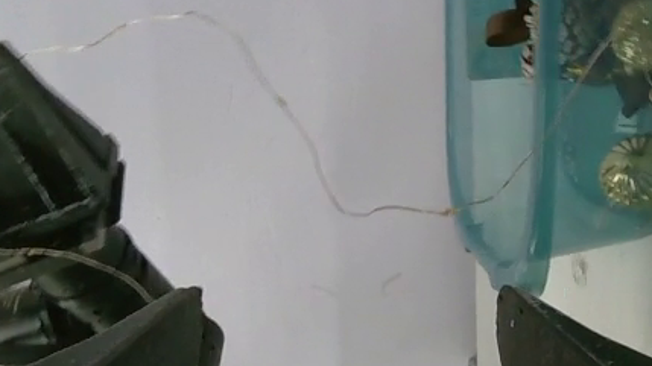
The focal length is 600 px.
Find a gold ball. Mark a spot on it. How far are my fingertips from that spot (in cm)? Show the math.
Where the fingertips would meet: at (346, 300), depth ≈ 14.9 cm
Gold ball: at (640, 175), depth ≈ 28.5 cm
Forward = object depth - fingertip depth = 28.5 - 14.9 = 13.6 cm
Right of the fingertips ≈ 14.0 cm
Down from the fingertips ≈ -4.5 cm
Straight-line distance = sqrt(forward^2 + right^2 + down^2) = sqrt(13.6^2 + 14.0^2 + (-4.5)^2) = 20.0 cm
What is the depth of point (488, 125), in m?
0.473
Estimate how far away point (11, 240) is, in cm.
30.2
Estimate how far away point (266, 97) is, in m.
0.848
